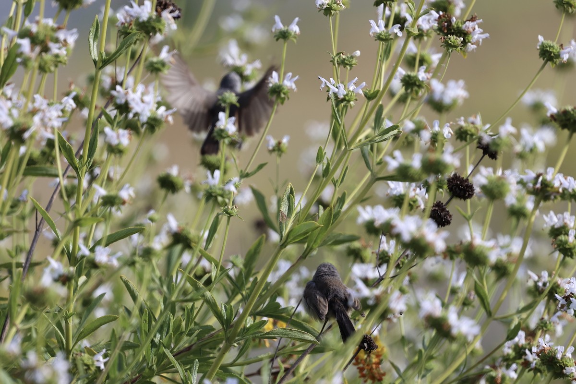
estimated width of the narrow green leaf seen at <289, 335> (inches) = 0.5
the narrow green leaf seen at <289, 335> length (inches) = 2.8
